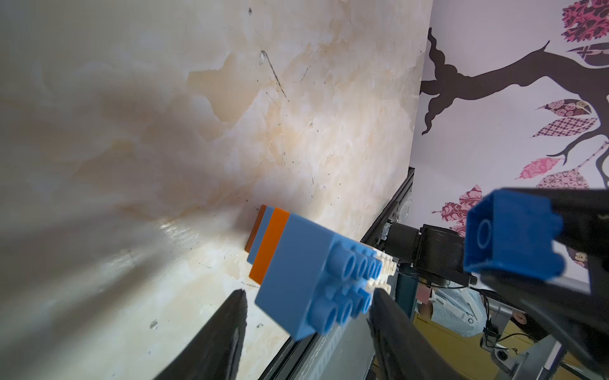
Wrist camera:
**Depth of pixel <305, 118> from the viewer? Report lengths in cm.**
16.5 cm

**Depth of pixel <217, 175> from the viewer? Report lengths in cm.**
11.2 cm

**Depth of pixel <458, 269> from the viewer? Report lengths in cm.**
33.4 cm

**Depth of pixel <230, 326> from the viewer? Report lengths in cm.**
7.7 cm

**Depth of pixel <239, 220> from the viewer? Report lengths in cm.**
13.0 cm

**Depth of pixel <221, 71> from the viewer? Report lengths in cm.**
10.4 cm

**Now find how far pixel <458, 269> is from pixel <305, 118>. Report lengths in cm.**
34.1 cm

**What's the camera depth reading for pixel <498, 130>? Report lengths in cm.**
51.7 cm

